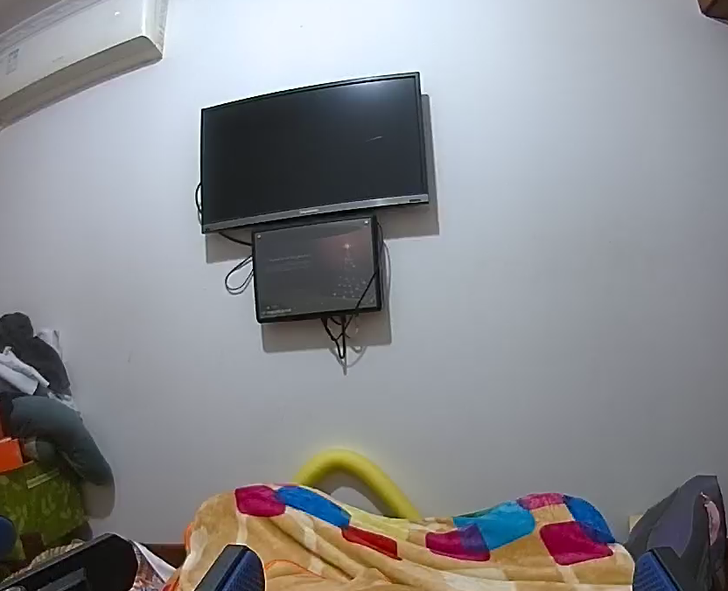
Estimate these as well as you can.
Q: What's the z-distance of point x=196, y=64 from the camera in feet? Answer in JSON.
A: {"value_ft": 6.0}
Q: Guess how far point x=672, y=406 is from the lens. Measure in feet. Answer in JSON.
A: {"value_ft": 5.0}
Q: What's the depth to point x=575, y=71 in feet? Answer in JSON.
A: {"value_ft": 5.3}
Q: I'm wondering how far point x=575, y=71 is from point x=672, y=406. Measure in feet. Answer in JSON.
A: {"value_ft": 3.9}
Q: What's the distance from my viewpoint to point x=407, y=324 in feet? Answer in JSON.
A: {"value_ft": 5.5}
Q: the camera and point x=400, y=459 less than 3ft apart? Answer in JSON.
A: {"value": false}
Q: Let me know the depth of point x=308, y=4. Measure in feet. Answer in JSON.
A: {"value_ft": 5.8}
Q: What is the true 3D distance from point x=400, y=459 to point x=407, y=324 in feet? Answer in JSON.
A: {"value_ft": 1.4}
